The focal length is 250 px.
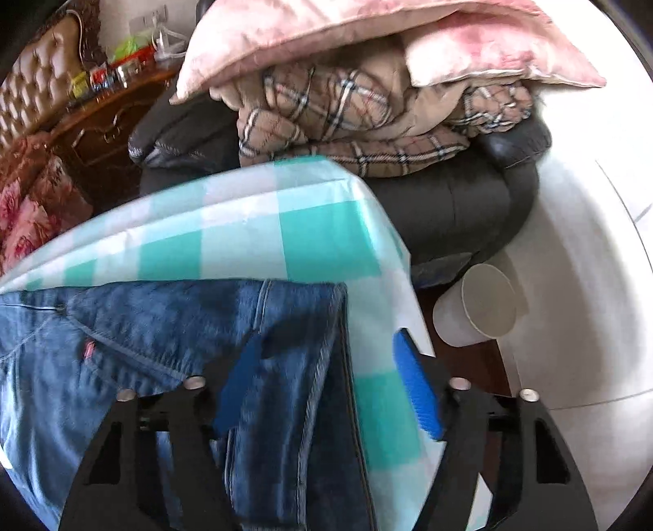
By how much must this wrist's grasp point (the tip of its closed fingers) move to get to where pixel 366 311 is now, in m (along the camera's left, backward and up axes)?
(-0.021, -0.014, 0.013)

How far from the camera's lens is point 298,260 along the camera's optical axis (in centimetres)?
15.5

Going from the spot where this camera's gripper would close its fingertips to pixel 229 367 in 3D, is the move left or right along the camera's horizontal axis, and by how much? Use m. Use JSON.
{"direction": "left", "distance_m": 0.037}

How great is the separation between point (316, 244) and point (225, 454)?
0.432 ft

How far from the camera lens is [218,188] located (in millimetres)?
178

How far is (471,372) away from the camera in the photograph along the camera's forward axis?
0.73m

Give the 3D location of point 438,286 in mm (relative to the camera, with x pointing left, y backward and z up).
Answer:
(-385, -822, -53)

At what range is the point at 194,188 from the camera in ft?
0.58

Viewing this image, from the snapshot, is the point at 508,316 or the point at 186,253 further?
the point at 508,316

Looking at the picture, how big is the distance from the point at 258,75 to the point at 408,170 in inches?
10.88

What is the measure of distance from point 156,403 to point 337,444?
83mm

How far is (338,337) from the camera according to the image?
122 mm

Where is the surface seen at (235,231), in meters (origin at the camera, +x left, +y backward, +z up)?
(0.064, -0.163, 0.027)

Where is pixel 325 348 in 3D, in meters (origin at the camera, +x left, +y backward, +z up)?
(0.001, -0.115, -0.037)

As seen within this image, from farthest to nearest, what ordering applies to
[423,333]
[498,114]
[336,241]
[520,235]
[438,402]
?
[520,235]
[498,114]
[336,241]
[423,333]
[438,402]

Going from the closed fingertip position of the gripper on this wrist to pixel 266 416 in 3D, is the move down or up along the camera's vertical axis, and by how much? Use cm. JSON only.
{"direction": "down", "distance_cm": 3.0}

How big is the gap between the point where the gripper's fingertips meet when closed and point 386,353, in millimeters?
33

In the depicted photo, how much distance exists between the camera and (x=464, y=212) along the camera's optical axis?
427 mm

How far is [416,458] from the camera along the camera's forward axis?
104mm

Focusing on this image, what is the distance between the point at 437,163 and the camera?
0.41 metres

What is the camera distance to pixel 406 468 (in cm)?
10.1

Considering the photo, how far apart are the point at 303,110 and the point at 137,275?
0.947 ft

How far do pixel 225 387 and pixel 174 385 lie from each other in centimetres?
6.0

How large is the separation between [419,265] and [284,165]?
469 millimetres

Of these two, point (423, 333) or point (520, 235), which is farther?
point (520, 235)

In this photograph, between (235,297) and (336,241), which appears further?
(336,241)

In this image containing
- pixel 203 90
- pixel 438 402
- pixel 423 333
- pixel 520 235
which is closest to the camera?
pixel 438 402
